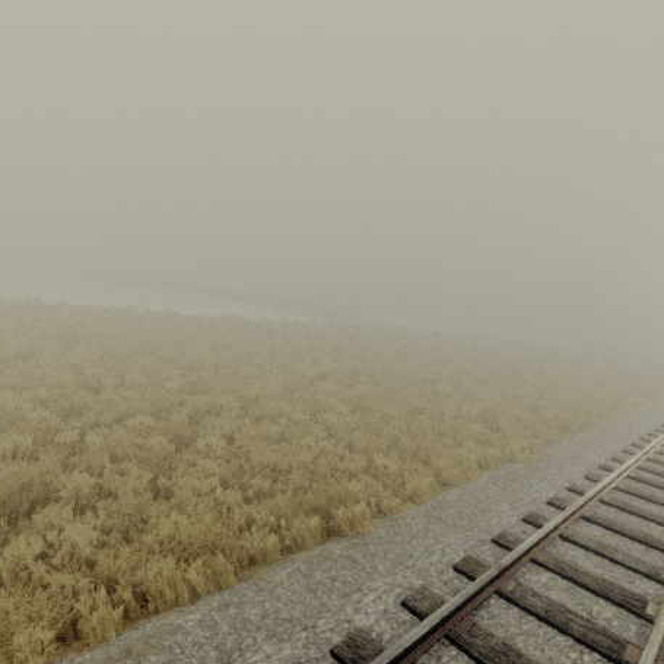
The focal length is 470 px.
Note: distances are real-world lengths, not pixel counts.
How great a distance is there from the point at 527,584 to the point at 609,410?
14827 mm

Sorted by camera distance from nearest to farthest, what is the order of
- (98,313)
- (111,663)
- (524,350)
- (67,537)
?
(111,663) → (67,537) → (98,313) → (524,350)

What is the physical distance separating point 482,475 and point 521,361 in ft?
77.1

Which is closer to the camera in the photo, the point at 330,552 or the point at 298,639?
the point at 298,639

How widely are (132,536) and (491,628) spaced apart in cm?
458

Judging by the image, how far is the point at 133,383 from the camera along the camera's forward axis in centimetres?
1302

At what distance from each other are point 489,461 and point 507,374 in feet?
47.1

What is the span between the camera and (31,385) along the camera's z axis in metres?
11.5

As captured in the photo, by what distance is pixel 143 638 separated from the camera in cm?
427

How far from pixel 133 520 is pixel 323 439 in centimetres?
570

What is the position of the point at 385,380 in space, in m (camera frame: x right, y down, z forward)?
(2.15, 1.94, 18.49)

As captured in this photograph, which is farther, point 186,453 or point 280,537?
point 186,453

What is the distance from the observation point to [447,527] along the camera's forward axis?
23.2 ft

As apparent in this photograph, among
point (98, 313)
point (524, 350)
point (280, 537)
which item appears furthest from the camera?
point (524, 350)

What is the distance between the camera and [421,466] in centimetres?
943

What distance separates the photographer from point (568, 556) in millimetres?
6416

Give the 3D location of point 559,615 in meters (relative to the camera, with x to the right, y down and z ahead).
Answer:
(2.47, 3.08, 5.05)

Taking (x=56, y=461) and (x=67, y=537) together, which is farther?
(x=56, y=461)

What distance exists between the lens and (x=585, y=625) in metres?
4.95

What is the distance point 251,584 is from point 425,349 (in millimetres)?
26229

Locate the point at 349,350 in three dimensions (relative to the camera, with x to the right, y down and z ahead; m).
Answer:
(0.96, 1.08, 25.50)

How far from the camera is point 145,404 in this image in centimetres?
1141
